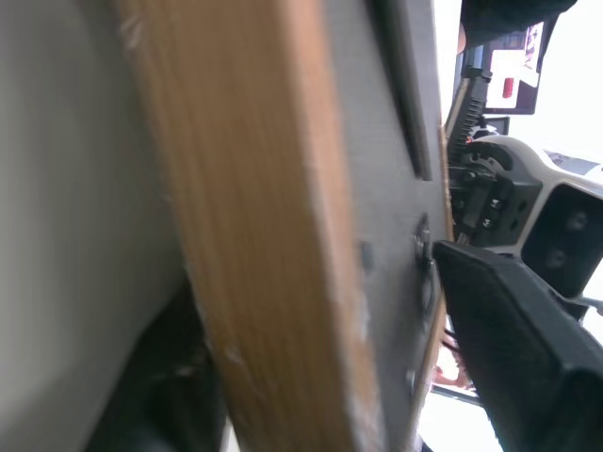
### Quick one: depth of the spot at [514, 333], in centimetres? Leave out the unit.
6.3

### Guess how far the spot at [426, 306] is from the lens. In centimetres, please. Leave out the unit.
10.6

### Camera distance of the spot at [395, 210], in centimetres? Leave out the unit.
8.1

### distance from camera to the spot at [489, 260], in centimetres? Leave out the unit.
7.9

